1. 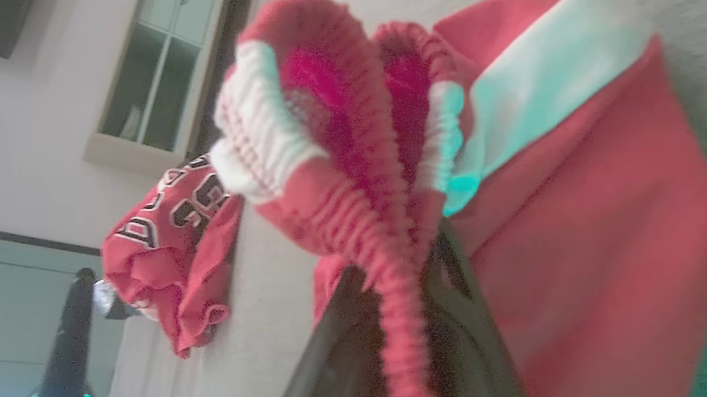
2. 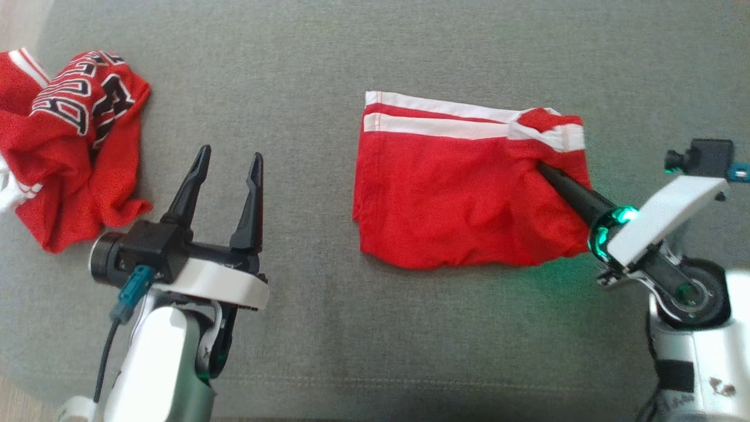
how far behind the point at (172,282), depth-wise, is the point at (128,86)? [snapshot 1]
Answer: The front-to-back separation from the point at (172,282) back to the point at (128,86) is 1.7 m.
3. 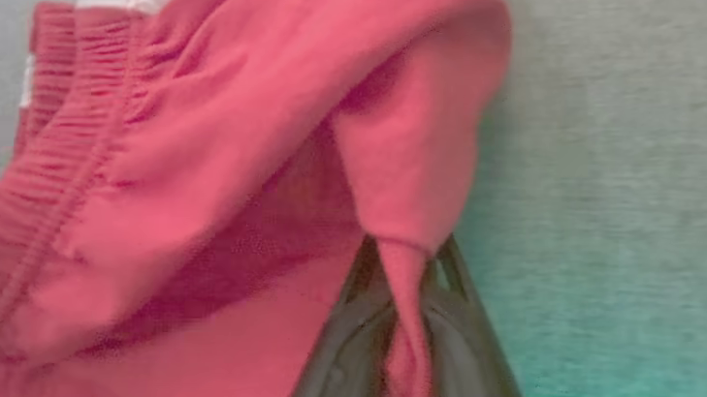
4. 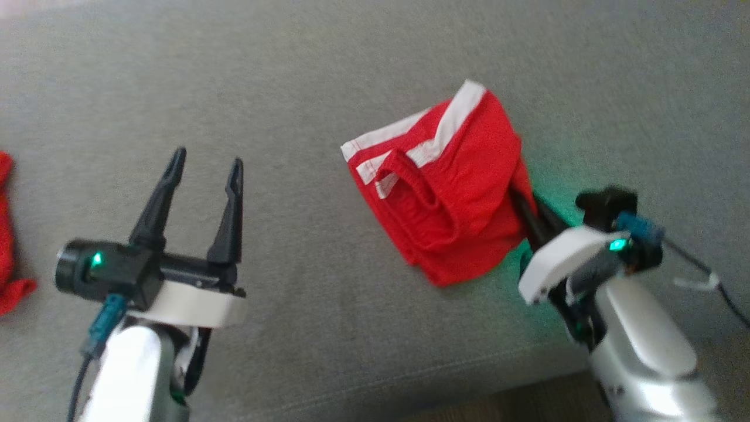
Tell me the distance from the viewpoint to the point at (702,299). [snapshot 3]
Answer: The camera is separated from the point at (702,299) by 0.1 m.
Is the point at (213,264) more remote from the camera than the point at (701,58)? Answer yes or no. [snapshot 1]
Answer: Yes.
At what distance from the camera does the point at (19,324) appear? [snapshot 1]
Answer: The distance between the lens and the point at (19,324) is 2.3 m.
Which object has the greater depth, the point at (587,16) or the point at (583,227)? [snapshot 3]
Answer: When the point at (587,16) and the point at (583,227) are compared by camera distance, the farther is the point at (587,16).
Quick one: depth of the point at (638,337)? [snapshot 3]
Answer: The point at (638,337) lies at roughly 0.1 m from the camera.
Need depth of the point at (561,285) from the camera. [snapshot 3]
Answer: The range from the camera to the point at (561,285) is 0.1 m.
